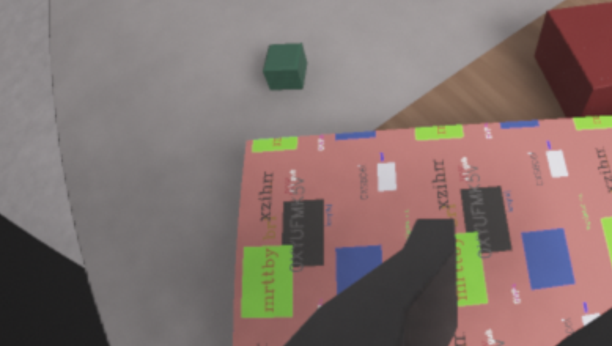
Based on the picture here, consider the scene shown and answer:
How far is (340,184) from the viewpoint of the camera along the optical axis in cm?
18.1

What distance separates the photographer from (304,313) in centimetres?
16.1

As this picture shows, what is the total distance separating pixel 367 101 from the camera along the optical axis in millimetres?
239

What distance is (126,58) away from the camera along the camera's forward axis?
0.293 metres

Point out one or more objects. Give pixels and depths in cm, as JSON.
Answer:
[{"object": "block", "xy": [603, 60], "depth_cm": 18.1}, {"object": "book", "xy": [518, 228], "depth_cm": 15.7}]

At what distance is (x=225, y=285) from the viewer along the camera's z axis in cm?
20.9

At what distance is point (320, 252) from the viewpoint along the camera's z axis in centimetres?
17.0
